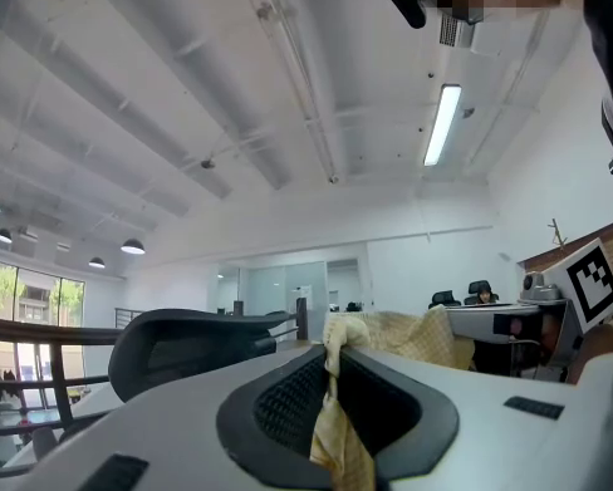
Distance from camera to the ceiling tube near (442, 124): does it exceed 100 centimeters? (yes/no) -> yes
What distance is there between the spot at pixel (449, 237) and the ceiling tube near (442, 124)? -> 199 centimeters
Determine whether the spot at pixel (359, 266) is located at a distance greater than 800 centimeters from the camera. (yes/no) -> no
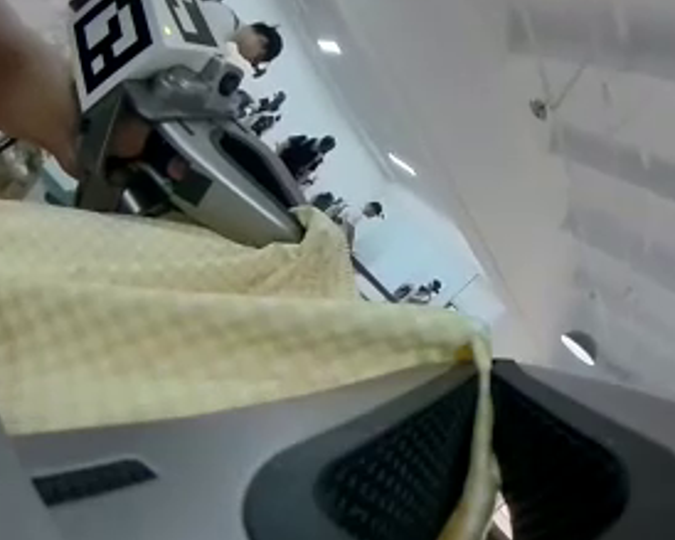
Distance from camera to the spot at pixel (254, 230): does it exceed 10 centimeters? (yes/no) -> yes
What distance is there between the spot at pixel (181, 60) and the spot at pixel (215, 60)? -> 3 centimeters
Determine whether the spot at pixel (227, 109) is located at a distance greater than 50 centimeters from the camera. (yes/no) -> no
